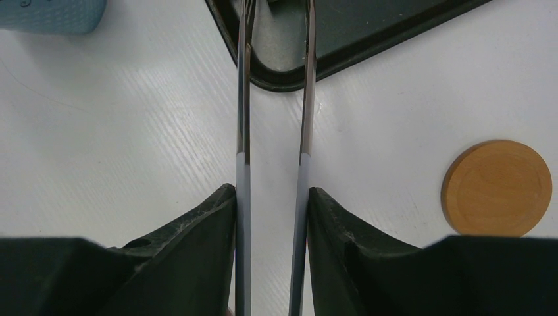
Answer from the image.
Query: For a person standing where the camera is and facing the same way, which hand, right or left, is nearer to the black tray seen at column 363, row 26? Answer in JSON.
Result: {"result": "right"}
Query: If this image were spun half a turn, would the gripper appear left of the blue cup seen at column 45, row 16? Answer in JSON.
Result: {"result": "yes"}
